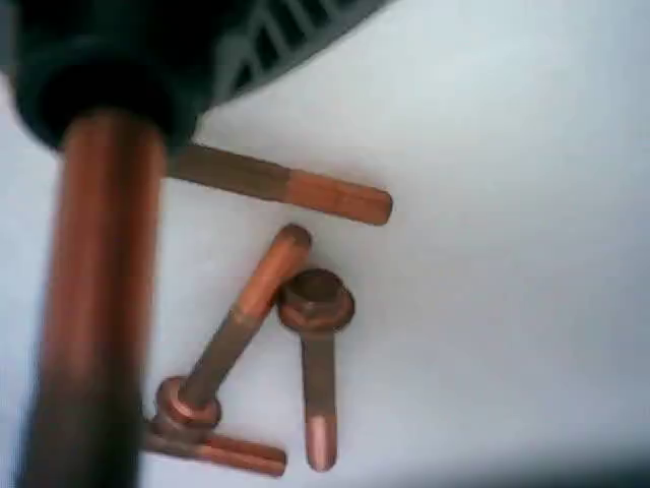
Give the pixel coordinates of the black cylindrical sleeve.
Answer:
(86, 86)

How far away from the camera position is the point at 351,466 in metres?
0.19
